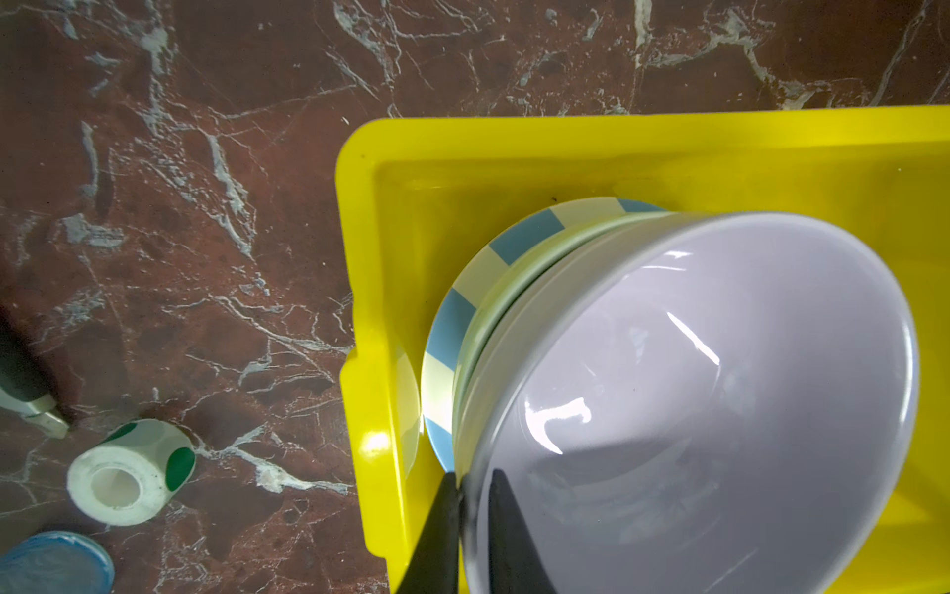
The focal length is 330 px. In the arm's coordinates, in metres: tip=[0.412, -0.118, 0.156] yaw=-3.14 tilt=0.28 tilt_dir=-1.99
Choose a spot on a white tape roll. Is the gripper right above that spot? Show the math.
White tape roll: at (123, 479)
Going straight down, the gripper lands at: (472, 488)
Error right in the image ≈ -0.206 m
Error up in the image ≈ -0.079 m (as if seen from straight overhead; perspective puts the point's pixel above the landing spot)
Image right, in the arm's axes = (cos(yaw), sin(yaw)) = (cos(-3.14), sin(-3.14)) = (-1.000, -0.002)
Image up, in the arm's axes = (-sin(yaw), cos(yaw)) = (0.002, -1.000)
Move = error right × image right + error up × image up = -0.206 × (-1.000, -0.002) + (-0.079) × (0.002, -1.000) = (0.206, 0.079) m
Target = tip + move = (0.412, -0.118) + (0.206, 0.079) = (0.618, -0.039) m
Distance to move = √(0.206² + 0.079²) = 0.221 m
Lined up (within 0.02 m)? 0.221 ≥ 0.02, so no
